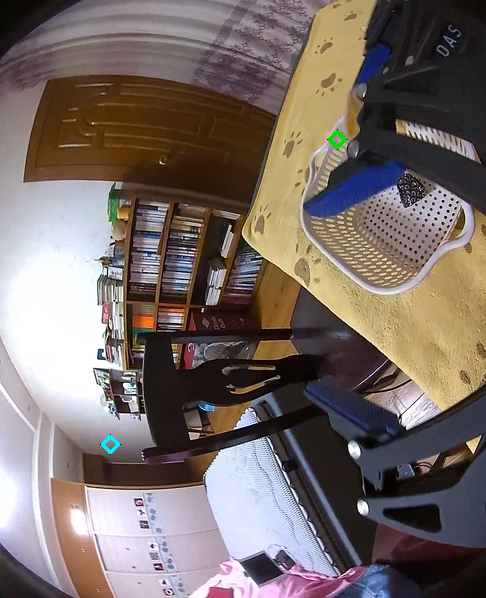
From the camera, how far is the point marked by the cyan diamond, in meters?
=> approx. 3.20 m
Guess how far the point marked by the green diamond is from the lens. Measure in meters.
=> approx. 0.19 m
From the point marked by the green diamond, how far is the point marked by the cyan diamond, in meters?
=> approx. 4.96 m
